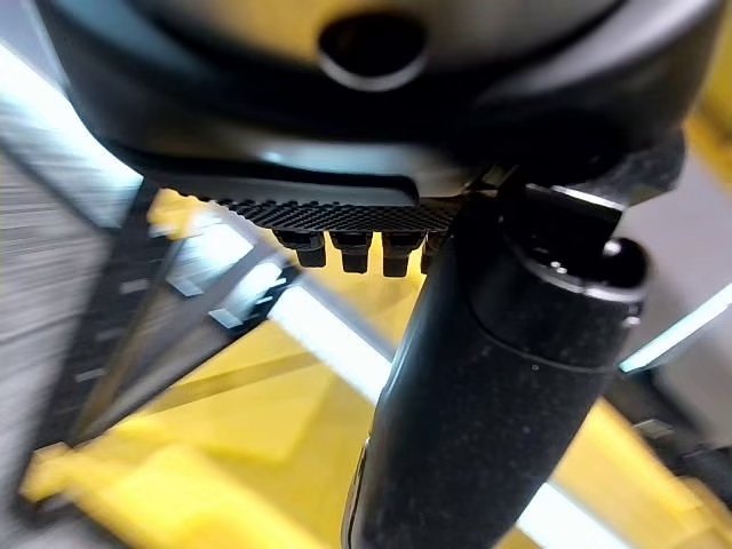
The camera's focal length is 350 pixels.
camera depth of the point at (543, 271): 5.0 centimetres
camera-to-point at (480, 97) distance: 4.4 centimetres
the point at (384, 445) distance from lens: 7.7 centimetres
